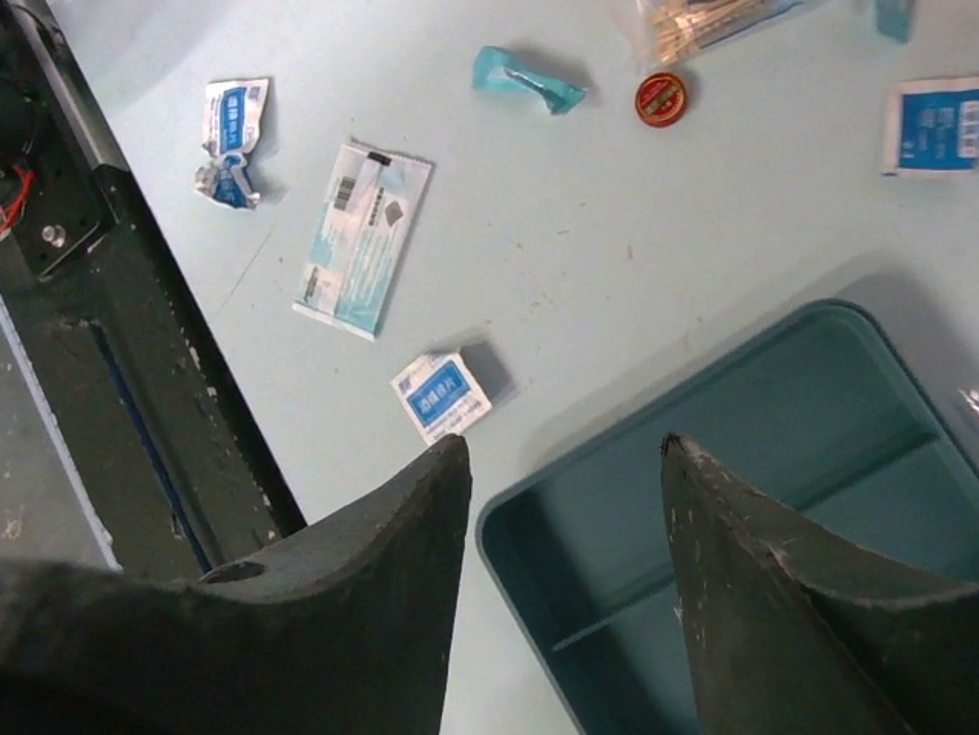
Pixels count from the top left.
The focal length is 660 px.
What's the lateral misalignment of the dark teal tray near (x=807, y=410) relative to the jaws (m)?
right: 0.115 m
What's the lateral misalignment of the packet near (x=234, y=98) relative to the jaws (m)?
left: 0.205 m
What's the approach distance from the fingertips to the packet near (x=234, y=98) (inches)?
11.9 in
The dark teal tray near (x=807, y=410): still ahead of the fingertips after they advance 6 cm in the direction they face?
yes
